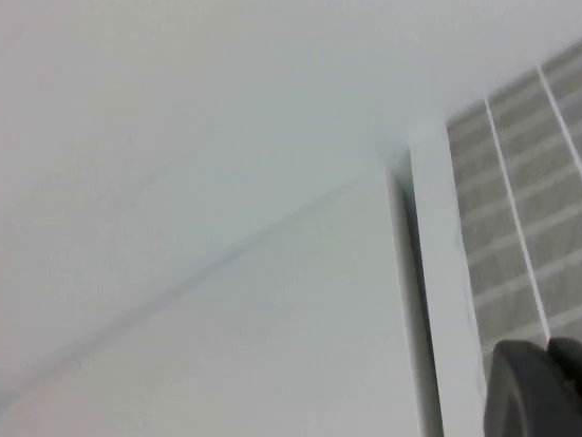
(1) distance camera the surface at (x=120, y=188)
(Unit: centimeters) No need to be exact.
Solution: Approx. 60 cm.
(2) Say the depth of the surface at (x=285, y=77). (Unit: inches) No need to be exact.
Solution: Approx. 21 in.
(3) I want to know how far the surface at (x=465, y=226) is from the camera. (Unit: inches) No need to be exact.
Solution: Approx. 18 in.
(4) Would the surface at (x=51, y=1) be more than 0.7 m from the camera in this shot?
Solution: No.
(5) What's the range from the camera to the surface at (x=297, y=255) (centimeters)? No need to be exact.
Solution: Approx. 60 cm.
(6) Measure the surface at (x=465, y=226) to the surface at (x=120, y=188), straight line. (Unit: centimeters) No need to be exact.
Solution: Approx. 32 cm.
